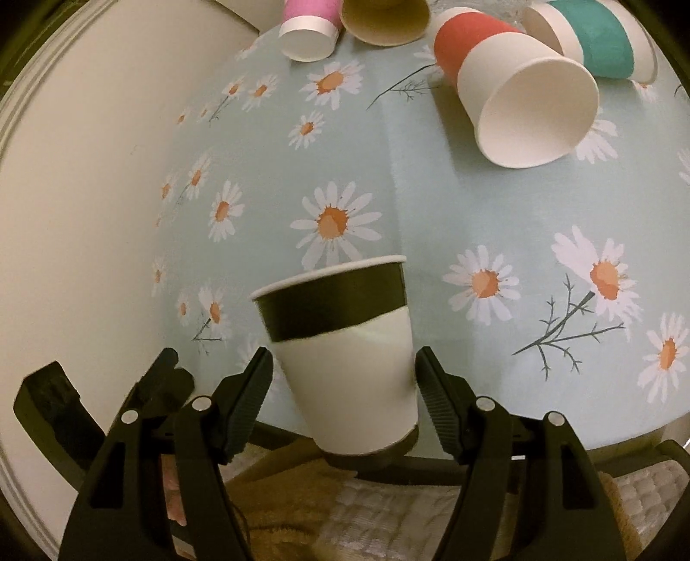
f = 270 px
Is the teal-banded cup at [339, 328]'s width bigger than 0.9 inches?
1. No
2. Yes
2
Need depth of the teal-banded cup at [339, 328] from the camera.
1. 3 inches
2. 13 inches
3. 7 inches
1
